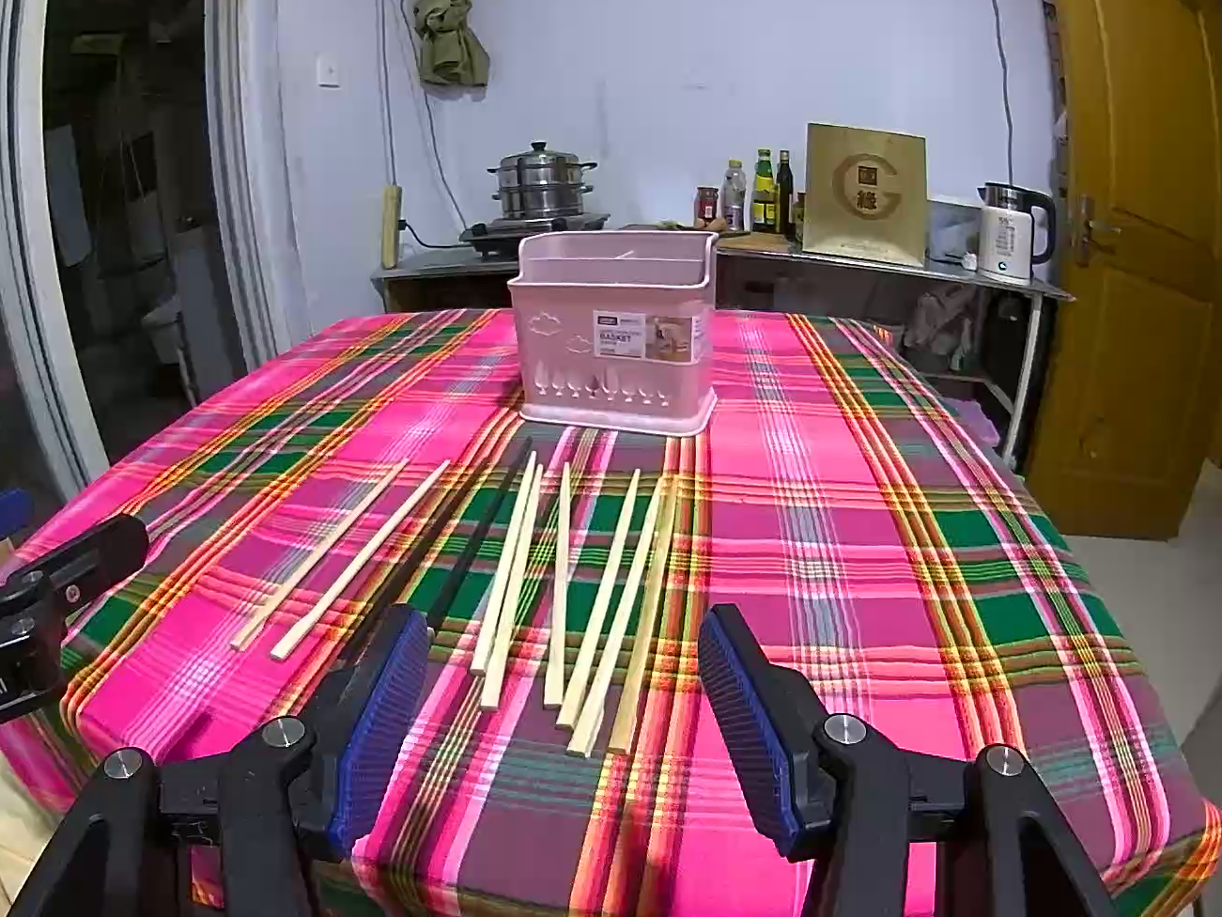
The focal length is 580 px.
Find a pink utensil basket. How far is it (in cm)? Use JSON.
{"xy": [611, 309], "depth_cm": 39.0}
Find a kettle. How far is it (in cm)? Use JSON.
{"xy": [1009, 229], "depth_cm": 93.7}
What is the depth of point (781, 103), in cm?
135.4
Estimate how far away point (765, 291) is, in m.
1.532
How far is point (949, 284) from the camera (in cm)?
122.0
